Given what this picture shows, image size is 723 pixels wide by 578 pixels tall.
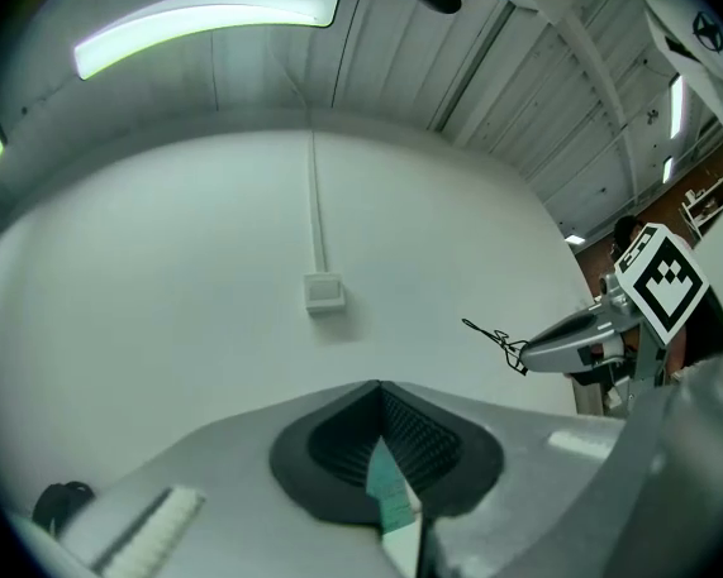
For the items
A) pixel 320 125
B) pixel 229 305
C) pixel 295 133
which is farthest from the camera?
pixel 320 125

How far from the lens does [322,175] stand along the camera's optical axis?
2.032ft

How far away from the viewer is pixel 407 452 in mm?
75

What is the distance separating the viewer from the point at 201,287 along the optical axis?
1.291 feet

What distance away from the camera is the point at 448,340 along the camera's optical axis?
0.480 meters

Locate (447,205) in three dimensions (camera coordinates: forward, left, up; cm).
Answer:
(72.4, -36.2, 35.8)

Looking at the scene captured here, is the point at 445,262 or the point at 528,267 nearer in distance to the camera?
the point at 445,262

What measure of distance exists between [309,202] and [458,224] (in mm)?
569

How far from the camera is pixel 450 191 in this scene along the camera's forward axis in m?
0.780

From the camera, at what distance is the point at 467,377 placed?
1.477 feet

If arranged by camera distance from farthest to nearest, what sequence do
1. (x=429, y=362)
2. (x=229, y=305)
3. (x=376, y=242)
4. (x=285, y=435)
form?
(x=376, y=242), (x=429, y=362), (x=229, y=305), (x=285, y=435)

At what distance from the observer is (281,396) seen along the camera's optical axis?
35.1 centimetres

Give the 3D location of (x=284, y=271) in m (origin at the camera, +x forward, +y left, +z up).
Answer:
(0.457, 0.191, 0.043)

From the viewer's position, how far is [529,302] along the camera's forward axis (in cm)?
63.3

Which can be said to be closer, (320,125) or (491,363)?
(491,363)

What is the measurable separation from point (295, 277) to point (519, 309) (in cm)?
79.3

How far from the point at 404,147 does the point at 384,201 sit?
52.1 cm

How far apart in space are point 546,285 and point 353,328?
39.53 inches

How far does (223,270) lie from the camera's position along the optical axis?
1.385ft

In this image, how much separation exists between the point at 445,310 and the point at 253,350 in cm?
49.5

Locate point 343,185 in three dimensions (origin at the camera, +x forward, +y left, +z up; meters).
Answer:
(0.621, 0.066, 0.363)

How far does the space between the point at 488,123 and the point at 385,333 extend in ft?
5.930

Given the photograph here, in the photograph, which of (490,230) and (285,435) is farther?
(490,230)
